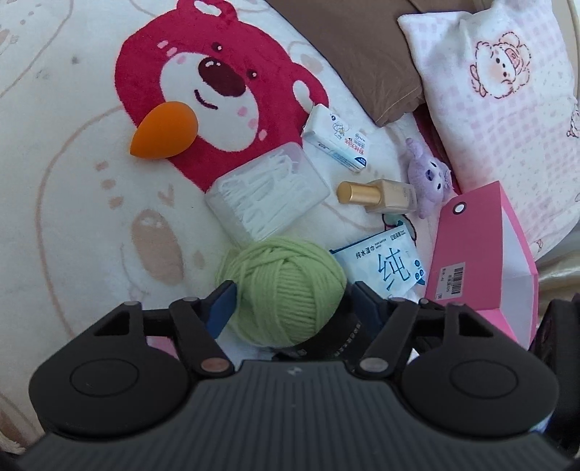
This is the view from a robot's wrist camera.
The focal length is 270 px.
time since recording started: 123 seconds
Quick one: depth of the orange sponge at column 163, row 130? I need it in m. Use a full sentence. The orange sponge at column 163, row 130 is at a depth of 0.161 m.
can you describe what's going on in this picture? a black gripper is reaching in around a ball of green yarn. around it are a clear plastic container, a small bottle with a gold cap, a little purple toy, an orange item and some blue and white packages. there's also a pink box on the right and some pillows toward the back.
i need the depth for the pink open box at column 486, row 254
I need it in m. Use a full sentence. The camera sees the pink open box at column 486, row 254 at a depth of 0.268 m.
What's the depth of the green yarn ball at column 286, row 290 in this frame? I need it in m. Use a full sentence. The camera is separated from the green yarn ball at column 286, row 290 by 0.136 m.
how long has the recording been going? it's been going for 123 seconds.
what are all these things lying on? they're on a light-coloured fabric with a big red bear face and brownish spots printed on it.
